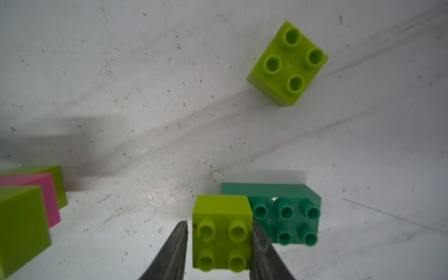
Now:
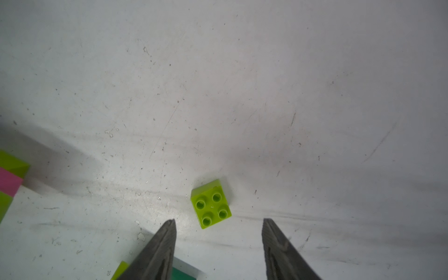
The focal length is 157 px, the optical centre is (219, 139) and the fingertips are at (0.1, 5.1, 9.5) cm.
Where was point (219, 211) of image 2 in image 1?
[308, 55]
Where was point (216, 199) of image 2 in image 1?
[292, 40]
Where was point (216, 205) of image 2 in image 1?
[298, 48]
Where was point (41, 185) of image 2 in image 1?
[80, 180]
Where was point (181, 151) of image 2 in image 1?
[203, 33]
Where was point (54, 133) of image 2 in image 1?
[53, 113]
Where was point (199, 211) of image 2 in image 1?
[275, 76]
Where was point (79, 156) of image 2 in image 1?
[94, 123]
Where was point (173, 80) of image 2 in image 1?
out of view
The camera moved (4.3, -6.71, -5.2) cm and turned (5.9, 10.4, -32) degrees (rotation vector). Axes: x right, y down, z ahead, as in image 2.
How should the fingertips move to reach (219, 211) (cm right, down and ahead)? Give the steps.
Same point in image 1: (308, 55)
Lens distortion: small, but non-square pixels can throw off triangulation
Depth by eye: about 14.6 cm
Right of the camera: about 0.1 cm
Down from the camera: about 6.3 cm
From the fingertips = (right, down, depth) - fingertips = (0.1, 6.3, 14.6) - (0.1, 5.1, 9.5) = (0.0, 1.2, 5.1) cm
Between the fingers? no
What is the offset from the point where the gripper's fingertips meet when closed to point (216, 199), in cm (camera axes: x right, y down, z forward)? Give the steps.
Same point in image 1: (292, 40)
Lens distortion: small, but non-square pixels can throw off triangulation
Depth by eye: about 14.8 cm
Right of the camera: about -0.3 cm
Down from the camera: about 5.3 cm
From the fingertips = (right, down, depth) - fingertips = (-0.3, 5.3, 14.8) - (0.1, 5.1, 9.5) = (-0.4, 0.2, 5.3) cm
Between the fingers? no
